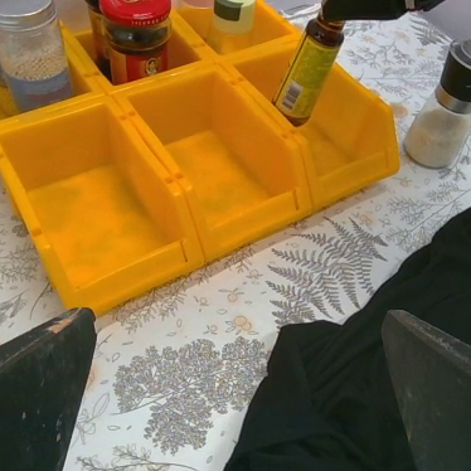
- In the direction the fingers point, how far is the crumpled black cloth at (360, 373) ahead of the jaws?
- 101 mm
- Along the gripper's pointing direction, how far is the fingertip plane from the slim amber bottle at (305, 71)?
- 353 mm
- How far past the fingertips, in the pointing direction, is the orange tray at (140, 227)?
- 244 mm
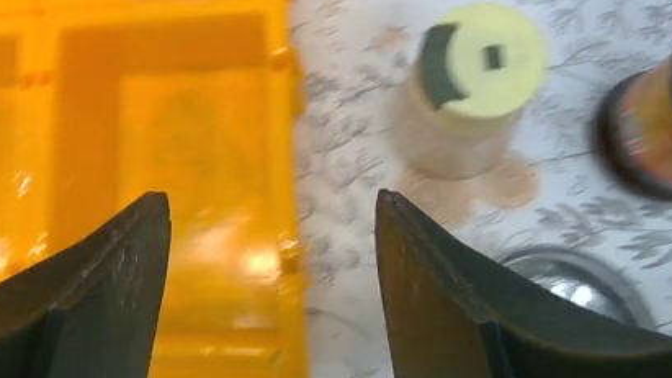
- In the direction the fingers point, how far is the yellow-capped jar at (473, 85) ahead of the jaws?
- 85 mm
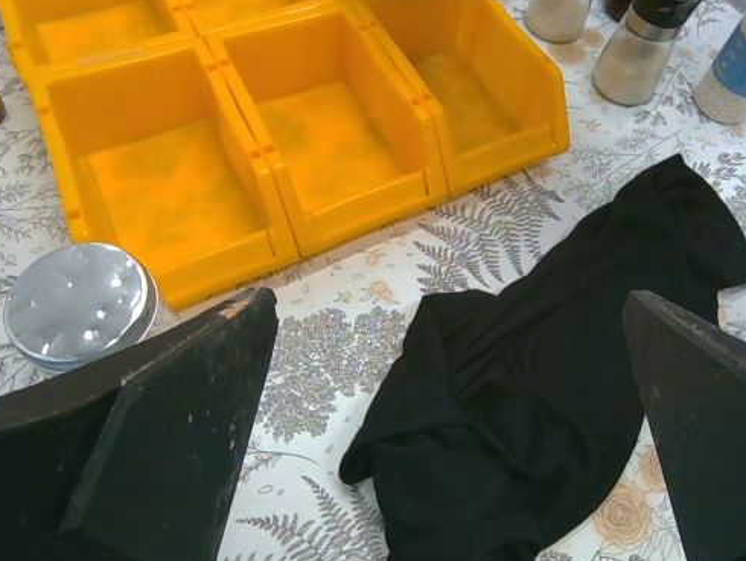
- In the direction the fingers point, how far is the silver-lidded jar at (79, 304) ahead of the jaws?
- 55 mm
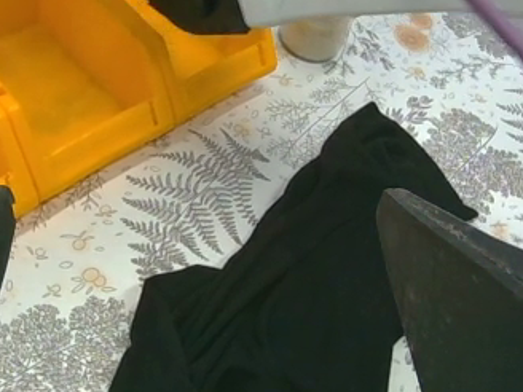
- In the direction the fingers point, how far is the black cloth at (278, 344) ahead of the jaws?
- 67 mm
